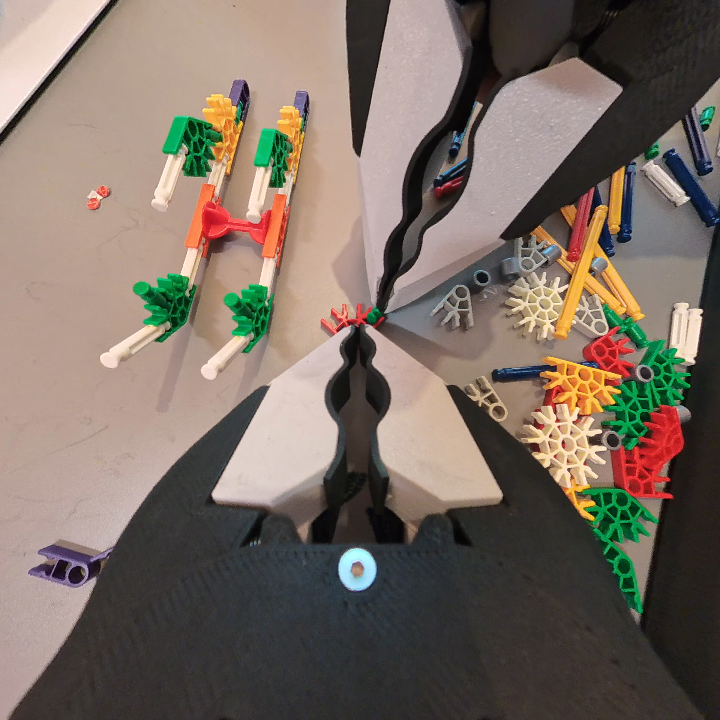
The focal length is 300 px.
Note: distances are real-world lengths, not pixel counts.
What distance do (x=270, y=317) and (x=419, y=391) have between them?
0.098 m

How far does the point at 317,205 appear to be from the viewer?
174mm

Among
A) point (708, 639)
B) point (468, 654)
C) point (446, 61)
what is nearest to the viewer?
point (468, 654)

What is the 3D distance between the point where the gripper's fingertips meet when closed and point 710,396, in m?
0.180

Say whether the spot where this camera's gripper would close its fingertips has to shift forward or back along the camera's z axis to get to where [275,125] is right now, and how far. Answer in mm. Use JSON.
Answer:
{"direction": "forward", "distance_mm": 31}

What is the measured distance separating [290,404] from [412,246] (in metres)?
0.124

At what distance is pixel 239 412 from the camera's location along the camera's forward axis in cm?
8.5

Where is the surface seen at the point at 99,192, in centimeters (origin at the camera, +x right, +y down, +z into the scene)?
(-14.3, -9.1, 16.5)

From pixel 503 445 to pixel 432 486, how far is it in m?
0.023

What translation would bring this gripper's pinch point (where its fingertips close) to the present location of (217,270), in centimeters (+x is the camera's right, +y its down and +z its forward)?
(-7.6, -3.3, 1.0)

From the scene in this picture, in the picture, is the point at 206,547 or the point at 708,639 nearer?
the point at 206,547

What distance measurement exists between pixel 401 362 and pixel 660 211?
0.691 ft

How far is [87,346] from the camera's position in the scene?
5.87 inches

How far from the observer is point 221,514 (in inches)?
2.39

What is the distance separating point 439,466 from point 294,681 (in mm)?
45

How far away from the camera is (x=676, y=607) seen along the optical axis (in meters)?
0.131

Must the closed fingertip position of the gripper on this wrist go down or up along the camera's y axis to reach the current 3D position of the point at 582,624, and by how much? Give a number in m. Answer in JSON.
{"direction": "down", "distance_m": 0.053}

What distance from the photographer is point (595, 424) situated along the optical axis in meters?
0.156

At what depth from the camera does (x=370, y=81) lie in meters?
0.090

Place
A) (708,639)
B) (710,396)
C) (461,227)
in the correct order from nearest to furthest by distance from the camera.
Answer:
(461,227)
(708,639)
(710,396)

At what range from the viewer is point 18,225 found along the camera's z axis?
0.160 m

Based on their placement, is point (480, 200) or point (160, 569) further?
point (480, 200)

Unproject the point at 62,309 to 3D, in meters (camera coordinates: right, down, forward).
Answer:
(-0.150, -0.025, 0.152)

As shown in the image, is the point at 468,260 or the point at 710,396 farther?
the point at 710,396

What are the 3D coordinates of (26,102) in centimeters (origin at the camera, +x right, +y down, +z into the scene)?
(-19.3, -14.9, 17.5)

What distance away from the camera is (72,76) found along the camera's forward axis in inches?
7.12

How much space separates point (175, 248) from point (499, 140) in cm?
15.9
